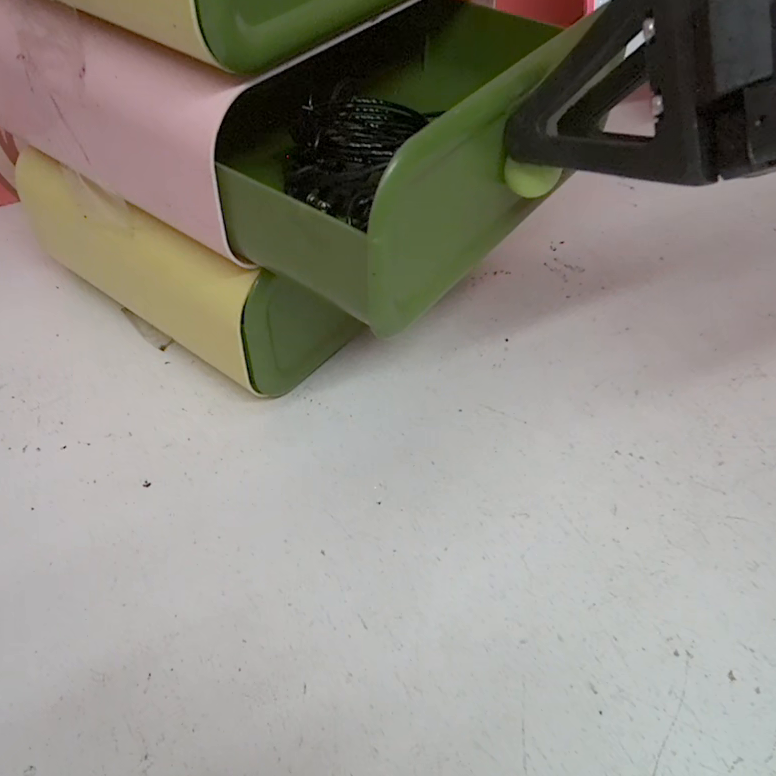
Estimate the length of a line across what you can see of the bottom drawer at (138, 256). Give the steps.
Actual size ≈ 20.4 cm
Edges: (15, 182), (320, 365)
Size in the image = √((320 − 15)² + (365 − 182)²) = 356 px
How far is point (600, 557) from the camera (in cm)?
29.2
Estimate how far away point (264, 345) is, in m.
0.324
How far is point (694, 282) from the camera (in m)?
0.408
